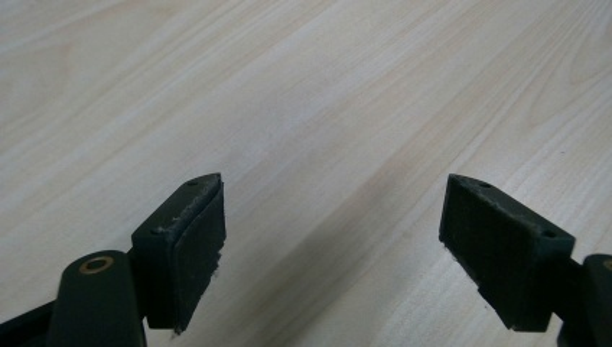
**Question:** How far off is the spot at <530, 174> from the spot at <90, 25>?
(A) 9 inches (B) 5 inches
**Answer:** A

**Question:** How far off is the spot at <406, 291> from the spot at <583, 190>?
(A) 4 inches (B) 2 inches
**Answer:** A

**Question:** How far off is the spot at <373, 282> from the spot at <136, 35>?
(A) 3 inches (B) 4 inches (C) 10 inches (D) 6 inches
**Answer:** D

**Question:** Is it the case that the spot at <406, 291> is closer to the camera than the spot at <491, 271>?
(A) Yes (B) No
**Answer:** B

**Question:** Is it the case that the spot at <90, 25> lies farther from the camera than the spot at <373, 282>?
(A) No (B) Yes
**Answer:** B

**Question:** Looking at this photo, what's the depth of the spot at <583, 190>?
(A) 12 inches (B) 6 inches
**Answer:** B

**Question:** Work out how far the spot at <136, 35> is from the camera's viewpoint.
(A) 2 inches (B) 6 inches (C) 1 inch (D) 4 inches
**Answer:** B

